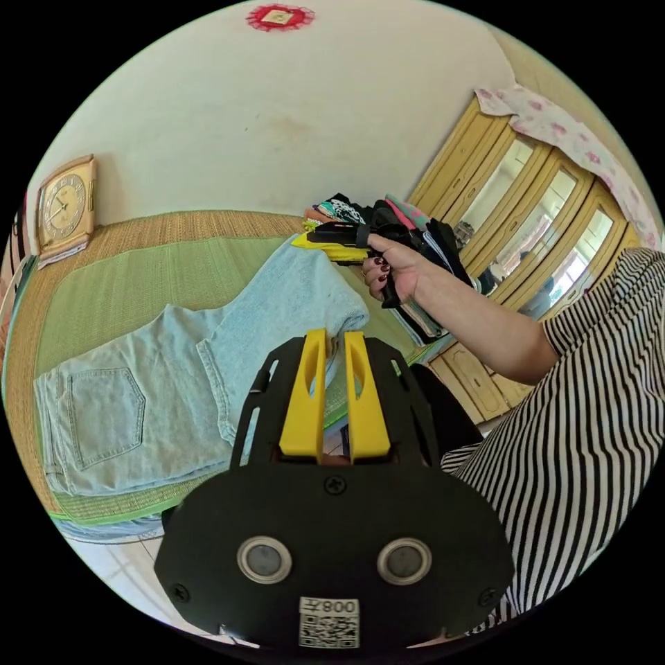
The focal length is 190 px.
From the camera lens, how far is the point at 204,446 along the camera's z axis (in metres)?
0.29

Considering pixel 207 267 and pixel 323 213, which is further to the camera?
pixel 323 213

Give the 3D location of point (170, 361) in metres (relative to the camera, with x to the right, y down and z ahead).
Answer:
(-0.378, 0.051, 0.341)

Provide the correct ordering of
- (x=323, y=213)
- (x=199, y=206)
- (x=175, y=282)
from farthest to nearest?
1. (x=323, y=213)
2. (x=199, y=206)
3. (x=175, y=282)

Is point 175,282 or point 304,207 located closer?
point 175,282

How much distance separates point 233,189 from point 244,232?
28.7cm

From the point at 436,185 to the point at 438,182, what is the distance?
3.1 centimetres

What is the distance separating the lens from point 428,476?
47mm

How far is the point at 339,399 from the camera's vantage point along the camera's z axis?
463mm

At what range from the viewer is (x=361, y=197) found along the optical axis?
110.4 cm

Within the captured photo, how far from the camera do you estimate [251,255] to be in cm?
67.1

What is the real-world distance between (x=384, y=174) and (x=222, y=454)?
1.59m

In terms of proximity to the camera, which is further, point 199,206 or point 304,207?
point 304,207

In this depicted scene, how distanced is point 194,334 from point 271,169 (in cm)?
90.1

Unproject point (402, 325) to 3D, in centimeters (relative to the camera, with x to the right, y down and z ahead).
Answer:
(27.5, -5.5, 78.6)

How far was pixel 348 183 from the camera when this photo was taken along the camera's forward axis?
974mm

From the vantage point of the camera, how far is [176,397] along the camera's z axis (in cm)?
31.1

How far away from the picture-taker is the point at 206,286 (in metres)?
0.51

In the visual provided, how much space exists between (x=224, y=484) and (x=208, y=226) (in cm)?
97.4

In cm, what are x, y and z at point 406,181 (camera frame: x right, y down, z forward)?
(51.2, -116.5, 110.5)

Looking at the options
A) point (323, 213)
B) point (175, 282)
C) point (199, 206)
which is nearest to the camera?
point (175, 282)

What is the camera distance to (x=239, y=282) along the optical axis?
57.4 centimetres
